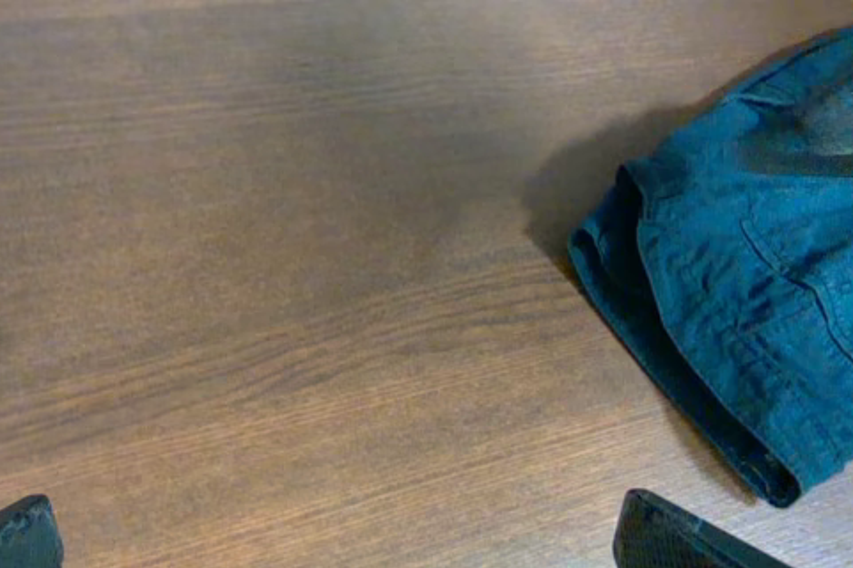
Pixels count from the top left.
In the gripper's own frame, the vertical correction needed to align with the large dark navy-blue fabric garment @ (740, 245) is 4.3 cm down.
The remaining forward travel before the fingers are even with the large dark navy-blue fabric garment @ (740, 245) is 27.2 cm.
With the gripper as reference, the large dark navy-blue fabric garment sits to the right.
